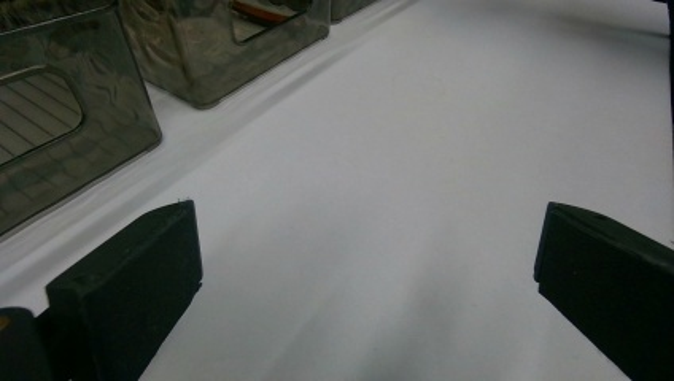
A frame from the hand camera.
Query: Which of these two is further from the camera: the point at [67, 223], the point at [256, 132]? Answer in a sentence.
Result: The point at [256, 132] sits farther back.
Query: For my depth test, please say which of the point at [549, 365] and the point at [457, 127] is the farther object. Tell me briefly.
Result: Farther: the point at [457, 127]
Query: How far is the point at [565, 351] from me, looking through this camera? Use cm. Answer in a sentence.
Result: Its depth is about 13.2 cm.
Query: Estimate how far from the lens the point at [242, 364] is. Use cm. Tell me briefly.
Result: Close to 12.3 cm.
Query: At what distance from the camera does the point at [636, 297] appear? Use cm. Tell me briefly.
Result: Estimated at 6.3 cm.
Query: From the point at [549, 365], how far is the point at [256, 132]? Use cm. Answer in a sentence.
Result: That's roughly 18.5 cm.
